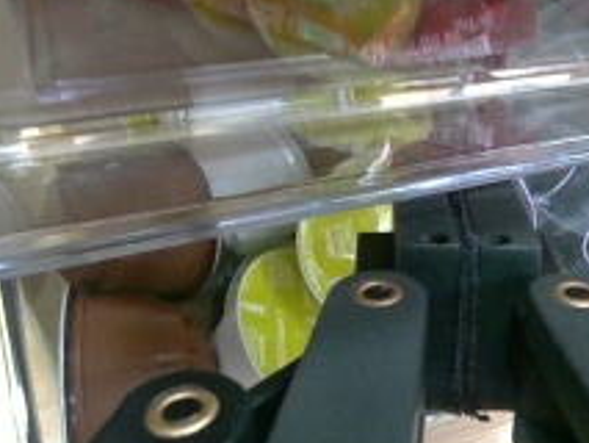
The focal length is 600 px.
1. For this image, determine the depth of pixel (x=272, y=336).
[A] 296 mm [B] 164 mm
[B]
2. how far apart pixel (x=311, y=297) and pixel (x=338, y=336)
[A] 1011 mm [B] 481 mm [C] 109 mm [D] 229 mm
[C]
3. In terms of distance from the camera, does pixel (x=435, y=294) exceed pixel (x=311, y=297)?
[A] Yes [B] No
[B]
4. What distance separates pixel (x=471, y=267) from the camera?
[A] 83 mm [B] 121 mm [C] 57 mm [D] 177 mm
[A]
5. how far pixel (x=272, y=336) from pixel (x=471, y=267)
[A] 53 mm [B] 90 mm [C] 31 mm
[B]
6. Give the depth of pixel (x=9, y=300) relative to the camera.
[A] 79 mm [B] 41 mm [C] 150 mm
[C]
